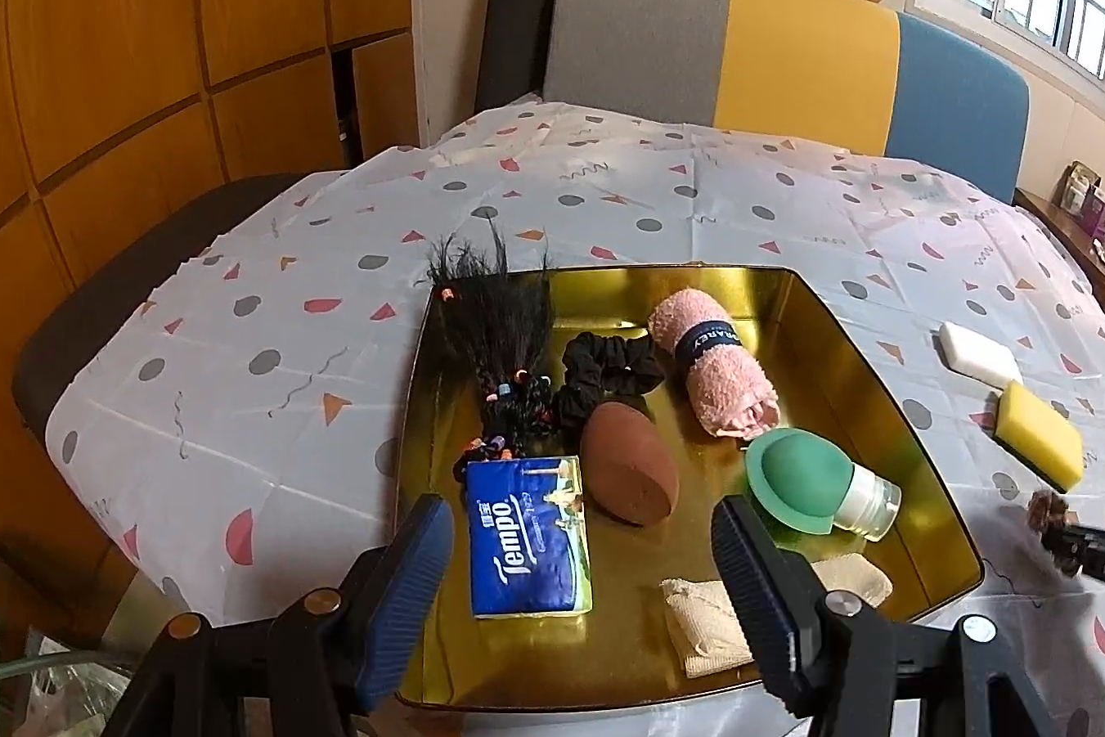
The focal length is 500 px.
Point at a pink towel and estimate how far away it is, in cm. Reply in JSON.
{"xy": [735, 402], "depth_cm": 27.2}
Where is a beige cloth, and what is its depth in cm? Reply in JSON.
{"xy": [707, 639], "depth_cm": 18.6}
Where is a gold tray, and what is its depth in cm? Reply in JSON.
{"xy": [608, 657], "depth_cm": 20.8}
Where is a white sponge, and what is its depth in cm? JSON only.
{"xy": [971, 354], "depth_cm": 36.7}
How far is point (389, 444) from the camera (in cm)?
29.5
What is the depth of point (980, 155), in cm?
78.1
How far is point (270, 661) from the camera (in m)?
0.06
